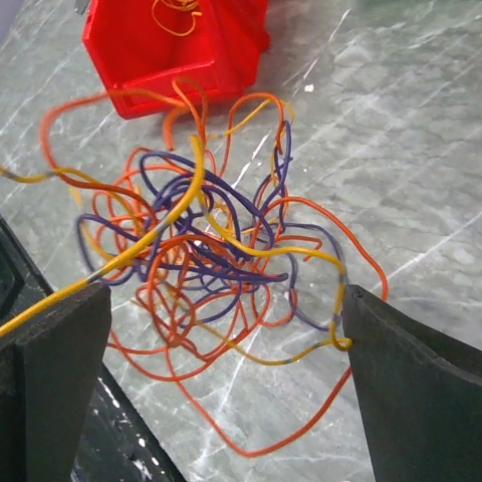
If this photo were rotated 180 degrees, would the small red bin at x=143, y=55 end up right of centre?
Answer:
yes
Suppose a robot drags the small red bin at x=143, y=55 a little to the right. Relative to the image, is that toward the centre or away from the centre?
Answer:
toward the centre
